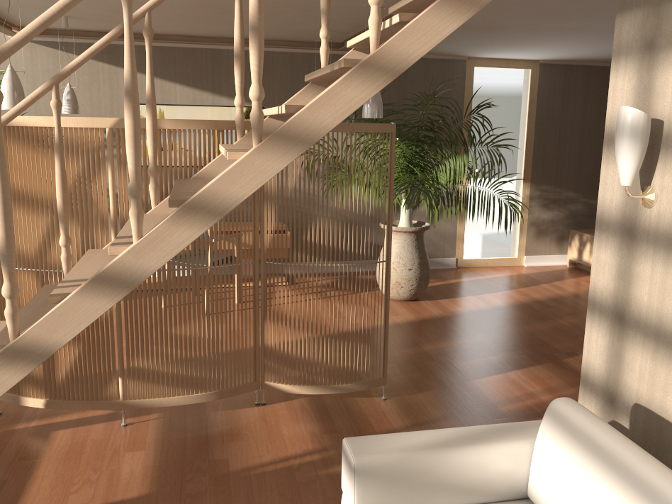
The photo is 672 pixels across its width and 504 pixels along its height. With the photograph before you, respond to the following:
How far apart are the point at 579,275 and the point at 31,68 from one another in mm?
6169

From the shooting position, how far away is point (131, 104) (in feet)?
6.89

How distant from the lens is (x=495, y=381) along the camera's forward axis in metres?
4.13

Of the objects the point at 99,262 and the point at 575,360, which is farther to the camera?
the point at 575,360

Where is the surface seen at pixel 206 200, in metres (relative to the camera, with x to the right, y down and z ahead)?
(-0.45, -0.18, 2.20)

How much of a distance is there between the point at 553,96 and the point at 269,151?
594 centimetres

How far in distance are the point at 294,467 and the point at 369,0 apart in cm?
212

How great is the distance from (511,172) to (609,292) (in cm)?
511

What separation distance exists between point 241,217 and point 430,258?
4240mm

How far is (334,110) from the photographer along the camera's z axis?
2237mm

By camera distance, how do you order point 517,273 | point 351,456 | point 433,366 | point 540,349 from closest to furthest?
point 351,456
point 433,366
point 540,349
point 517,273

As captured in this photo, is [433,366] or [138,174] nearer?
[138,174]

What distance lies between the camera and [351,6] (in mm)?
4571

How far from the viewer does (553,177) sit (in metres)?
7.48

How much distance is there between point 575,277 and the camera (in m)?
7.06

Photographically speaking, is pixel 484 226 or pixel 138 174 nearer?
pixel 138 174

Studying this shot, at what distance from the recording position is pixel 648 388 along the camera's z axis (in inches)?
89.4

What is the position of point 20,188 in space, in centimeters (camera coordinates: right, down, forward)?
(-159, -32, 318)

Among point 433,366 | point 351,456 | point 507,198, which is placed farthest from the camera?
point 507,198

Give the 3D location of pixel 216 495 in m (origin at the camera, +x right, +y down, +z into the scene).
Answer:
(-0.53, 1.08, 2.80)

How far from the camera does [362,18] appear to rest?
5.07 m

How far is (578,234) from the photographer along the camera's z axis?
24.2ft

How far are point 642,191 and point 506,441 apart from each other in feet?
3.33
